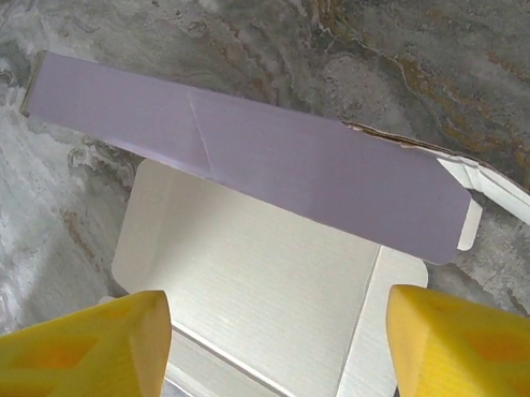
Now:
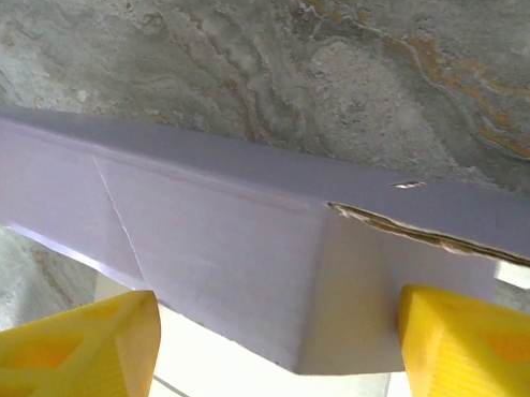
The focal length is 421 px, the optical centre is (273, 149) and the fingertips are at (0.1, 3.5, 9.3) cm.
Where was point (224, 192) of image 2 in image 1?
[280, 118]
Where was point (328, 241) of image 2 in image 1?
[340, 143]
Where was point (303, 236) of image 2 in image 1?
[324, 139]
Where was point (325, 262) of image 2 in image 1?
[337, 154]
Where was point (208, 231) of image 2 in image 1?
[267, 141]
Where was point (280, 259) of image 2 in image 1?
[311, 154]
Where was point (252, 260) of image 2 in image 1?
[294, 156]
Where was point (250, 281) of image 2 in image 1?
[288, 166]
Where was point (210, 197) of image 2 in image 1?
[270, 121]
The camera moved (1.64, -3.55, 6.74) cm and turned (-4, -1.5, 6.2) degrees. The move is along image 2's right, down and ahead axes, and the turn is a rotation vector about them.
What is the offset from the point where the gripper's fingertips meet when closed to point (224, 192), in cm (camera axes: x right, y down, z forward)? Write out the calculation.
Same point in image 1: (280, 118)
Lens distortion: small
Corrected for the turn = (280, 118) rotated by (4, 1.5, -6.2) degrees = (286, 87)
Shift in y = 87 - 192 = -105 px
Pixels from centre = 87 - 149 = -62 px
Depth = (focal length × move down - pixels from centre × move ahead) / shift = (421 × (-3.55) - (-62) × 6.74) / (-105) = (-1494.55 - (-417.88)) / (-105) = -1076.67 / (-105) = 10.3 cm
Right of the camera = (x - centre x) × depth / focal length = (224 - 273) × 10.3 / 421 = -1.2 cm
Down from the camera = (y - centre y) × depth / focal length = (192 - 149) × 10.3 / 421 = 1.1 cm
From the fingertips = (right, down, depth) - fingertips = (-1.2, 1.1, 10.3) - (0.1, 3.5, 9.3) = (-1.3, -2.4, 1.0) cm
Between the fingers? no
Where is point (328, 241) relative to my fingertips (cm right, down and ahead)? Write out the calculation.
Same point in image 1: (340, 143)
Lens distortion: small
Corrected for the turn = (340, 143) rotated by (4, 1.5, -6.2) degrees = (349, 106)
Shift in y = 106 - 241 = -135 px
Pixels from centre = 106 - 149 = -43 px
Depth = (focal length × move down - pixels from centre × move ahead) / shift = (421 × (-3.55) - (-43) × 6.74) / (-135) = (-1494.55 - (-289.82)) / (-135) = -1204.73 / (-135) = 8.9 cm
Right of the camera = (x - centre x) × depth / focal length = (328 - 273) × 8.9 / 421 = 1.2 cm
Down from the camera = (y - centre y) × depth / focal length = (241 - 149) × 8.9 / 421 = 1.9 cm
From the fingertips = (right, down, depth) - fingertips = (1.2, 1.9, 8.9) - (0.1, 3.5, 9.3) = (1.1, -1.6, -0.4) cm
Between the fingers? maybe
